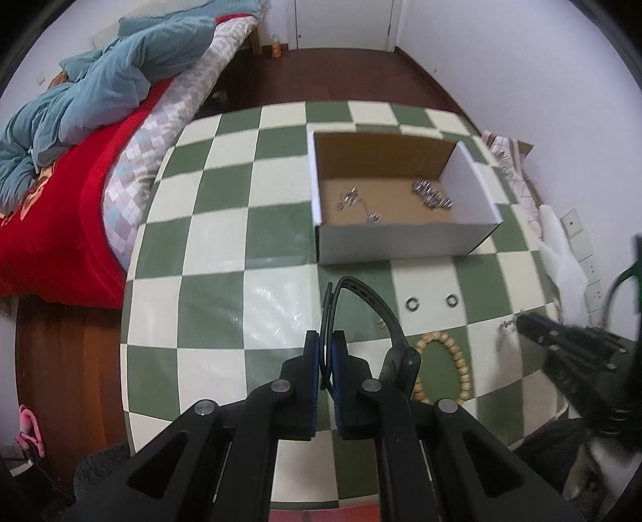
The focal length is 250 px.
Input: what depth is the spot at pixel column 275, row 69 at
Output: The spot at pixel column 275, row 69 sits about 1.304 metres away.
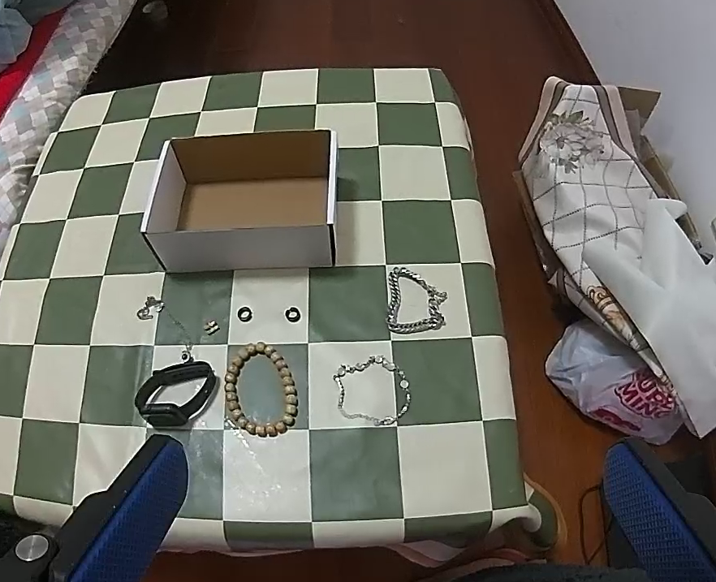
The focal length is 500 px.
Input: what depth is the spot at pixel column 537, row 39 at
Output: The spot at pixel column 537, row 39 sits about 1.452 metres away.
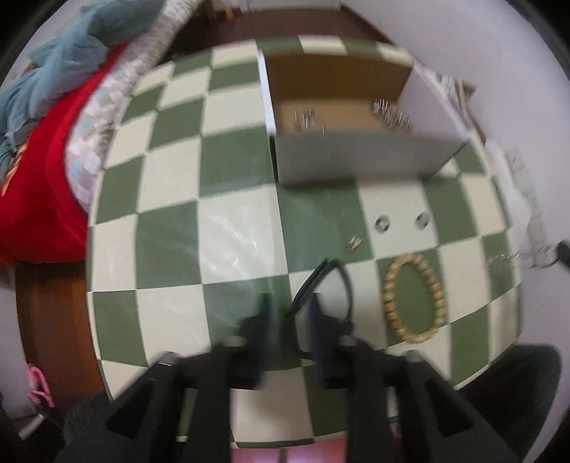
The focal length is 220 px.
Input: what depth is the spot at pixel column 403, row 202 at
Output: The spot at pixel column 403, row 202 sits about 0.196 metres away.
